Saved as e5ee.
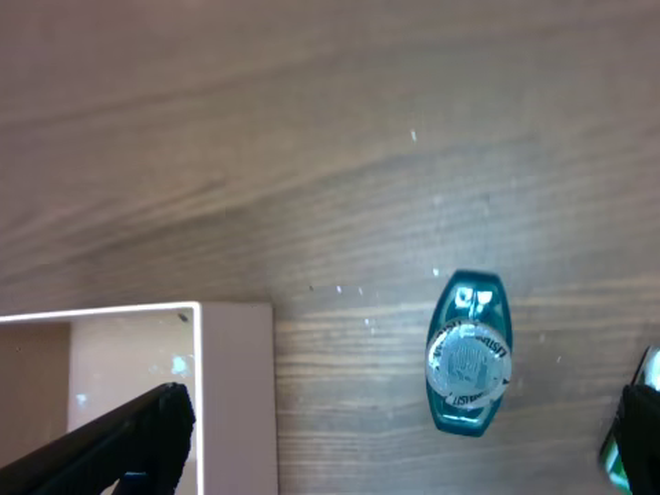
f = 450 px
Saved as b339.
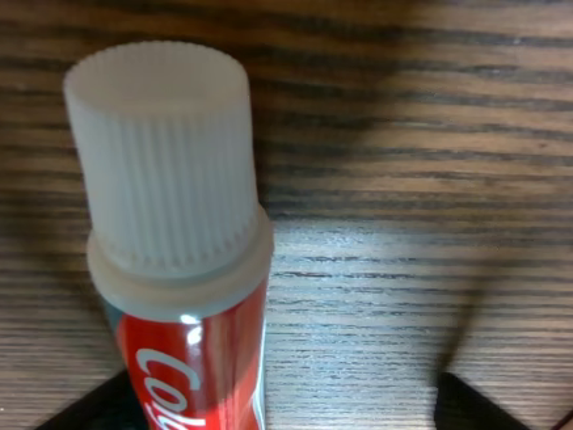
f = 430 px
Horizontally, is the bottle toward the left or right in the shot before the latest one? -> Right.
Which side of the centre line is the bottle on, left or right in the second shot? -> Left.
